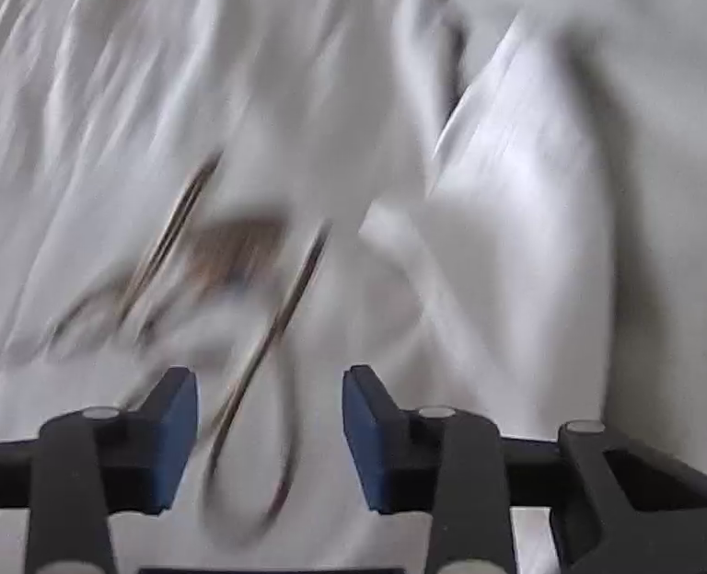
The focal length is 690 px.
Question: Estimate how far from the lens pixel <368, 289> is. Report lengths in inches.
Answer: 9.9

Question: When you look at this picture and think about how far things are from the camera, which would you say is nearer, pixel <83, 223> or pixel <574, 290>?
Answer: pixel <574, 290>

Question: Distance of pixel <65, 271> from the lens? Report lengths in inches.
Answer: 10.4

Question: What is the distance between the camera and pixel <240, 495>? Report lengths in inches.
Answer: 7.9

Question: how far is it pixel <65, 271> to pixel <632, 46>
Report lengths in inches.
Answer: 10.0

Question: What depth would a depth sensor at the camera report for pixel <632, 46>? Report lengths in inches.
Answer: 9.9

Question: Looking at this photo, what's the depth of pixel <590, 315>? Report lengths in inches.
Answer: 8.2

